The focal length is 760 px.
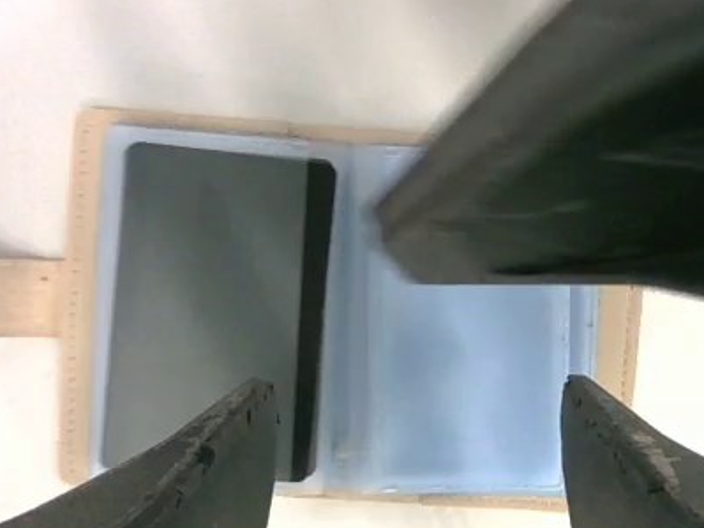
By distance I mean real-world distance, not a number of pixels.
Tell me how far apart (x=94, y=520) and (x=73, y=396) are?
0.475ft

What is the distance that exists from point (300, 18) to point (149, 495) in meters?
0.158

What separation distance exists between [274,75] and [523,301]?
0.093 m

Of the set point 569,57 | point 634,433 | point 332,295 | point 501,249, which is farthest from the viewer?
point 332,295

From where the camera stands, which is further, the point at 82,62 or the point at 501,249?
the point at 82,62

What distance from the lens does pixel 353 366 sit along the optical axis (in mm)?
203

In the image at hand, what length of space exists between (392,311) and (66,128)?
0.102m

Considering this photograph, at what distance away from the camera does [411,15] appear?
0.215 meters

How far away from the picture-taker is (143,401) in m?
0.207

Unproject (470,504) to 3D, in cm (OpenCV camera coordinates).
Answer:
(3.5, 7.0, 21.6)

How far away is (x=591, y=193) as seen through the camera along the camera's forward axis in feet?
0.230

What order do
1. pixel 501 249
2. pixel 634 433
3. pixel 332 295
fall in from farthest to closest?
pixel 332 295
pixel 634 433
pixel 501 249

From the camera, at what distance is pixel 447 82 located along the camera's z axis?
0.215 m

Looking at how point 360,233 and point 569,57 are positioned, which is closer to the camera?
point 569,57

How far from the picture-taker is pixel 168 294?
0.207m

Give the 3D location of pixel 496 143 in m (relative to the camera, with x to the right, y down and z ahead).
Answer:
(0.013, -0.011, 0.067)

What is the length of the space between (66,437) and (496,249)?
0.173m

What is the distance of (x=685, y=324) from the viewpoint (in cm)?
21.3

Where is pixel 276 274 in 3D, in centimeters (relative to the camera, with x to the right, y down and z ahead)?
(-1.9, 0.3, 20.4)

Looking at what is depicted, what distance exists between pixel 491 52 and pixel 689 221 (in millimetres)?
153

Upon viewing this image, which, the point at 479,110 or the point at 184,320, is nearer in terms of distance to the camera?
the point at 479,110

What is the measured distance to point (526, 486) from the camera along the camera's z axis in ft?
0.688

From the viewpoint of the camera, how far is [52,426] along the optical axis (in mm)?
219
